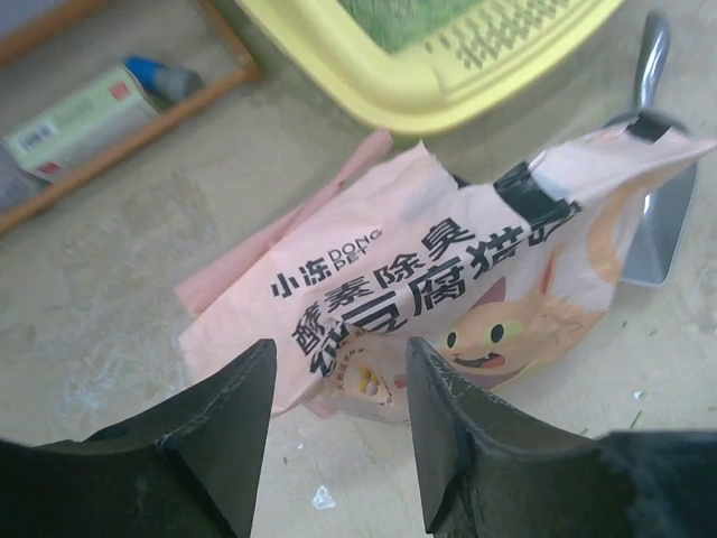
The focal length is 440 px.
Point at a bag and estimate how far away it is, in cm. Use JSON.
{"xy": [499, 271], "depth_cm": 21.3}
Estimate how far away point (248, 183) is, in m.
0.388
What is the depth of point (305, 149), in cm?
39.2
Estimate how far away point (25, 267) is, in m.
0.383
